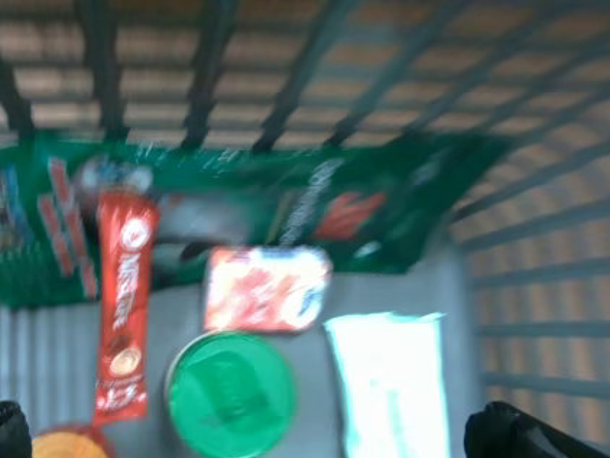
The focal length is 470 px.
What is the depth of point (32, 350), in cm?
29.9
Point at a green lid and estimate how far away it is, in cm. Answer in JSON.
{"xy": [230, 385], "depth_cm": 24.0}
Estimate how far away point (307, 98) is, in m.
0.193
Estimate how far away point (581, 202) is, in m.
0.260
